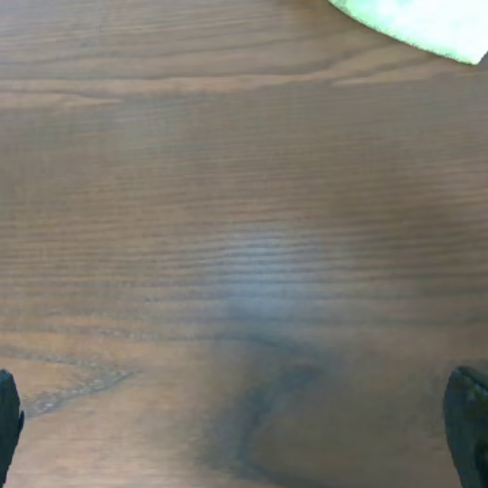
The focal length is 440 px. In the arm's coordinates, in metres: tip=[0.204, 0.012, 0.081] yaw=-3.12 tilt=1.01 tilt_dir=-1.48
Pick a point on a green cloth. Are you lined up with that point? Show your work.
Green cloth: pixel (453, 27)
Spot straight below the gripper: (250, 461)
Error right in the image ~ 0.140 m
Error up in the image ~ 0.256 m
Image right, in the arm's axes = (cos(yaw), sin(yaw)) = (cos(-3.12), sin(-3.12)) = (-1.000, -0.022)
Image up, in the arm's axes = (-sin(yaw), cos(yaw)) = (0.022, -1.000)
Move = error right * image right + error up * image up = 0.140 * (-1.000, -0.022) + 0.256 * (0.022, -1.000) = (-0.134, -0.259) m
Target = tip + move = (0.204, 0.012) + (-0.134, -0.259) = (0.070, -0.247) m
Distance to move = sqrt((-0.134)**2 + (-0.259)**2) = 0.292 m
Lined up (within 0.02 m)? 0.292 >= 0.02, so no
